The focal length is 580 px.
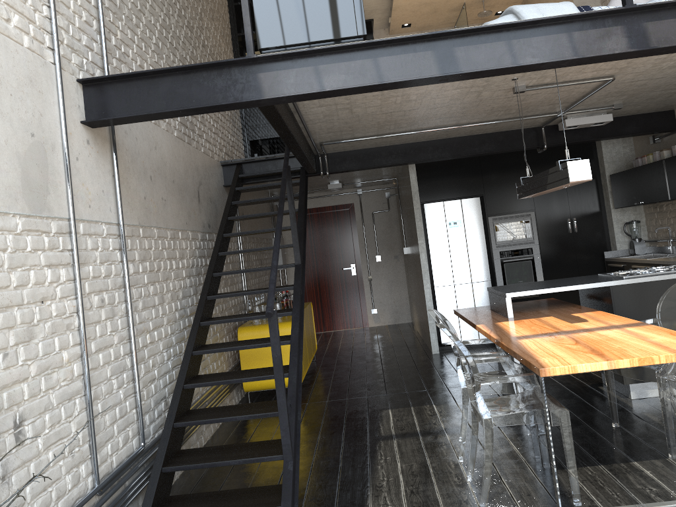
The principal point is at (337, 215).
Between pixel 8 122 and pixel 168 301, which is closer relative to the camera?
pixel 8 122

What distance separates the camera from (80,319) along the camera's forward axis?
2.87 metres

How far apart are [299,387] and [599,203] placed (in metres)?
5.22

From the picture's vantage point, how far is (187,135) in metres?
5.23

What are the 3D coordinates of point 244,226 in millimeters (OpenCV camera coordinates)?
(-1161, 140, 7261)

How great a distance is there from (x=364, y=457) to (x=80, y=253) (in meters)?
2.29

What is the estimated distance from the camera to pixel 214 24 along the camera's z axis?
698 centimetres

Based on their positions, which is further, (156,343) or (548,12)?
(548,12)

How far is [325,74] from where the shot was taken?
3171 mm

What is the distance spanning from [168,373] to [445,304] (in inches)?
165

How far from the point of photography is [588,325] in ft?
12.5

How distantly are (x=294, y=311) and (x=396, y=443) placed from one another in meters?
1.19

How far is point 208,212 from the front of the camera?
5594 mm

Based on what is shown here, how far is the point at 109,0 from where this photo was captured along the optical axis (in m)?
3.79

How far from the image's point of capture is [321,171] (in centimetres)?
627

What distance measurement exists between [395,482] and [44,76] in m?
2.94

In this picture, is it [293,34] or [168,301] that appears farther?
[168,301]

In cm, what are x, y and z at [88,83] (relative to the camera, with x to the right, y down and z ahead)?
(-137, -73, 322)

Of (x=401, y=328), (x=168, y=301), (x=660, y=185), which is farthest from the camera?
(x=401, y=328)

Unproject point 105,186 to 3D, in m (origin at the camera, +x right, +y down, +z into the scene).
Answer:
(-1.34, -0.17, 3.36)

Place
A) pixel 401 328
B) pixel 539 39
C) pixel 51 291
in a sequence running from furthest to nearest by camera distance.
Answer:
pixel 401 328 > pixel 539 39 > pixel 51 291

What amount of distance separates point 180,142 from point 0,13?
245 centimetres

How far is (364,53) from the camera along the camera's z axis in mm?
3169
